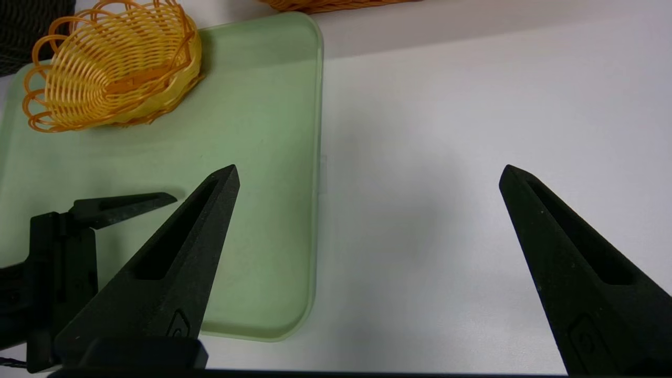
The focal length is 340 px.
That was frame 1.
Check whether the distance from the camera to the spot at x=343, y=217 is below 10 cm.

no

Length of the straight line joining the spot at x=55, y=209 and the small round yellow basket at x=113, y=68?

approximately 15.5 cm

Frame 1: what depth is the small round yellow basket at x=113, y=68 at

approximately 33.2 cm

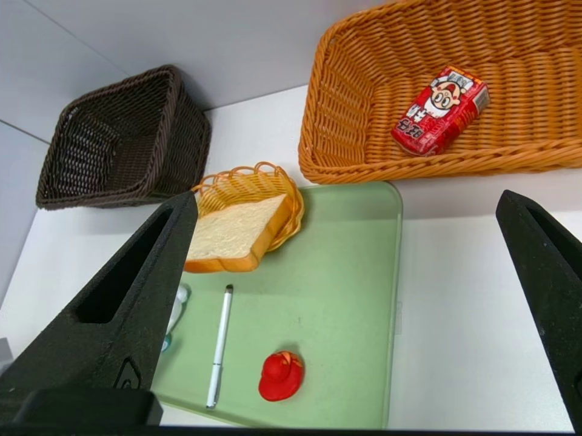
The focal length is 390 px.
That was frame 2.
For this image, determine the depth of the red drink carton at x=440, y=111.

approximately 37.1 cm

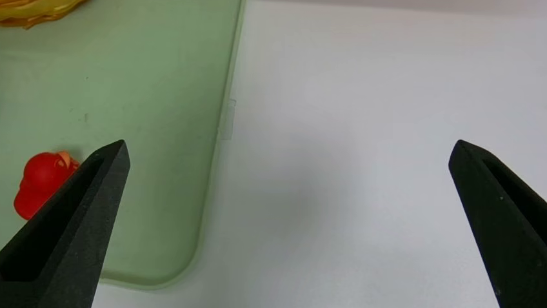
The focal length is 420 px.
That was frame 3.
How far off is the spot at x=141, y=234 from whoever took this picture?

approximately 28.1 cm

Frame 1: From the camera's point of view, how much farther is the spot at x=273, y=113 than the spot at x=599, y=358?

approximately 22.1 cm

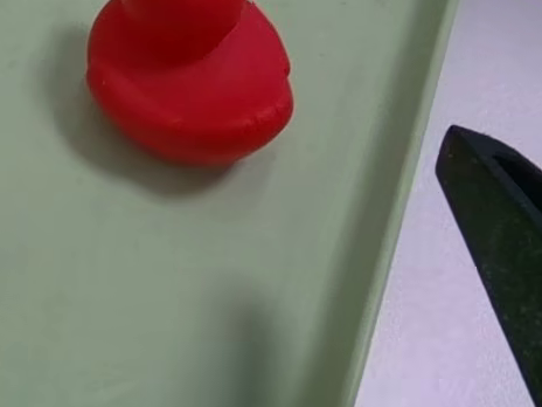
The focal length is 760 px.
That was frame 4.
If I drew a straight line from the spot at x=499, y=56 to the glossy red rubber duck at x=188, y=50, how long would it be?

approximately 10.0 cm

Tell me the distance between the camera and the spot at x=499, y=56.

approximately 21.9 cm

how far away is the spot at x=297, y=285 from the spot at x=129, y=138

approximately 4.8 cm

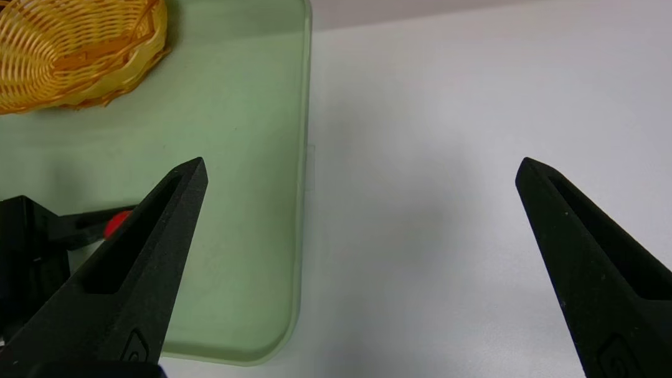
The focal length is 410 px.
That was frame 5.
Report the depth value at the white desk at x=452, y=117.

approximately 25.0 cm

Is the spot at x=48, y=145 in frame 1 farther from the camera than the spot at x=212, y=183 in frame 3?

yes

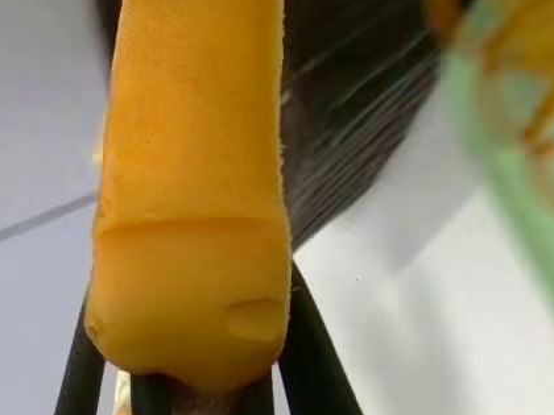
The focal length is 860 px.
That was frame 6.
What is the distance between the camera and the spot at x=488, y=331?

approximately 44.1 cm

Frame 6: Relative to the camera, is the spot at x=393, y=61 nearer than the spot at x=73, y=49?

yes

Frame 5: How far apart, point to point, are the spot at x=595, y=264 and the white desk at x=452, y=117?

approximately 18.2 cm

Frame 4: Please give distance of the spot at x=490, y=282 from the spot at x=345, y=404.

approximately 4.9 cm

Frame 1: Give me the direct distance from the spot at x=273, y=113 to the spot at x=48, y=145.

approximately 26.9 cm

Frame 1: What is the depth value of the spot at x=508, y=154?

approximately 23.1 cm

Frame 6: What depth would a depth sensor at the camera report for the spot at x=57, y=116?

approximately 63.6 cm

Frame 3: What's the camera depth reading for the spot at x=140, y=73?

approximately 31.6 cm

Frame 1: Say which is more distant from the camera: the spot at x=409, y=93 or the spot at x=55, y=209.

the spot at x=55, y=209

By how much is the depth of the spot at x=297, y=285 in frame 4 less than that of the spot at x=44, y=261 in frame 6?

59.4 cm

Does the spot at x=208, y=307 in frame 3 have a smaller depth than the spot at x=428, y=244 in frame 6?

yes

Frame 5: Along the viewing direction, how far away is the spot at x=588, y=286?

approximately 8.1 cm

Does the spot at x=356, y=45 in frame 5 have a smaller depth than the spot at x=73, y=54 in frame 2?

yes

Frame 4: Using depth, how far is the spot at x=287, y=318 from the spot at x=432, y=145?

approximately 6.3 cm

